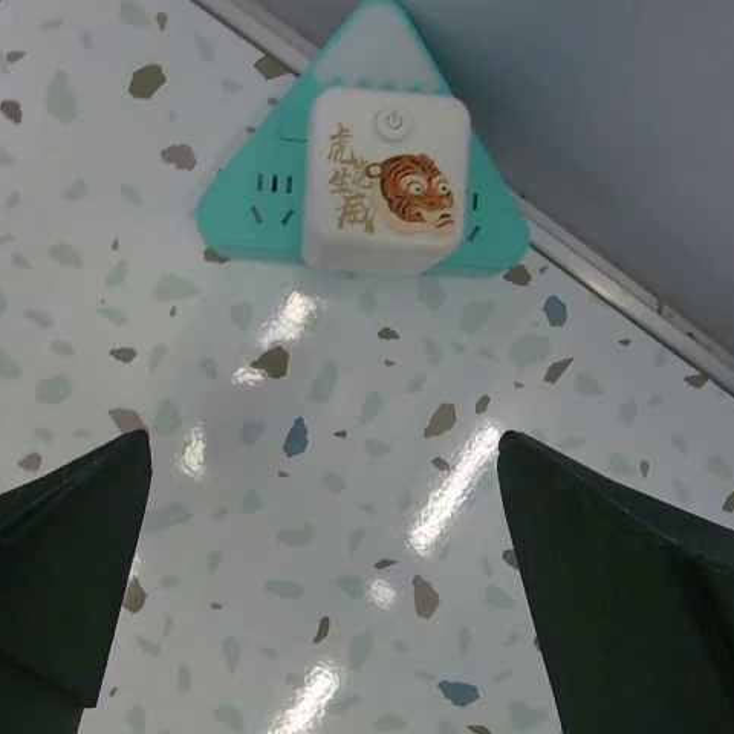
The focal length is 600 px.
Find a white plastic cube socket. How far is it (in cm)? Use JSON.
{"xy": [386, 152], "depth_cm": 20.8}
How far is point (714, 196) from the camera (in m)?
0.242
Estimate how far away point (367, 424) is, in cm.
30.0
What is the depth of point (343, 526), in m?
0.300
